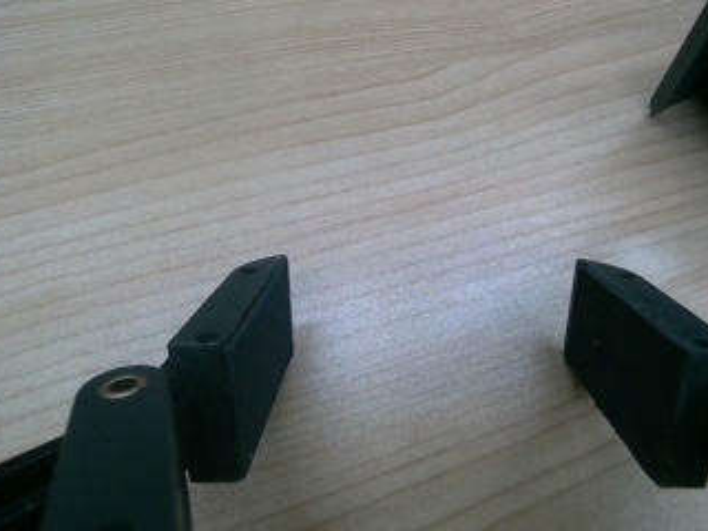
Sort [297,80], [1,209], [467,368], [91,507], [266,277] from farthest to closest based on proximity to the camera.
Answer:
1. [297,80]
2. [1,209]
3. [467,368]
4. [266,277]
5. [91,507]

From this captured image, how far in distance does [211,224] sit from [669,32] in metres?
0.17

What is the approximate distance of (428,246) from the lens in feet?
0.40

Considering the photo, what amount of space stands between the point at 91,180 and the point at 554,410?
13.3 centimetres

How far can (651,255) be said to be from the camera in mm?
118

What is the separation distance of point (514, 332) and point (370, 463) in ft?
0.14

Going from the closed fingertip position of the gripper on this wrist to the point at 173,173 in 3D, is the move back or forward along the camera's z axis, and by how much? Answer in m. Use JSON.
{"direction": "forward", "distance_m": 0.025}

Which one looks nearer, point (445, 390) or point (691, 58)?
point (445, 390)

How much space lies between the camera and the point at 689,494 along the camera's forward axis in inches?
3.40

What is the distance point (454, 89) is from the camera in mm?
150

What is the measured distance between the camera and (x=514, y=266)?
0.12 m

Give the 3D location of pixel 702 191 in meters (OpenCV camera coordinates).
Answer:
(0.097, -0.021, 0.127)

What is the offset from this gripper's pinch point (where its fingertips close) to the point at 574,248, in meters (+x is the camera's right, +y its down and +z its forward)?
(0.040, -0.012, 0.008)

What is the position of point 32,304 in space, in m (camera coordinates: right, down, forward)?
(-0.077, 0.009, 0.119)

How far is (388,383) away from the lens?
106mm

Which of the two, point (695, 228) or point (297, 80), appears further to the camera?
point (297, 80)

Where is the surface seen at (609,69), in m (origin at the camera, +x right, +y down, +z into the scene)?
(0.084, -0.065, 0.152)

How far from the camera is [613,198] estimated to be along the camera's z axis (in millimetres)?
127

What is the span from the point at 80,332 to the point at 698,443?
0.12m

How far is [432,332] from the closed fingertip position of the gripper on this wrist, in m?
0.008

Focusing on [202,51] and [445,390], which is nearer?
[445,390]

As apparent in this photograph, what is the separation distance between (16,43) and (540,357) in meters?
0.19

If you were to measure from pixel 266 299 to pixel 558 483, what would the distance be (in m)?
0.07

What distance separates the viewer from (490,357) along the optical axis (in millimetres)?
107

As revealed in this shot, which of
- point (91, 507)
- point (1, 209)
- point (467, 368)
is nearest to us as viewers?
point (91, 507)

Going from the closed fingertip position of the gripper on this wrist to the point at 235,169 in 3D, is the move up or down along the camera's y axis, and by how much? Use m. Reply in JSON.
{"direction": "up", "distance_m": 0.035}

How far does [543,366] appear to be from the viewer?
0.11 meters
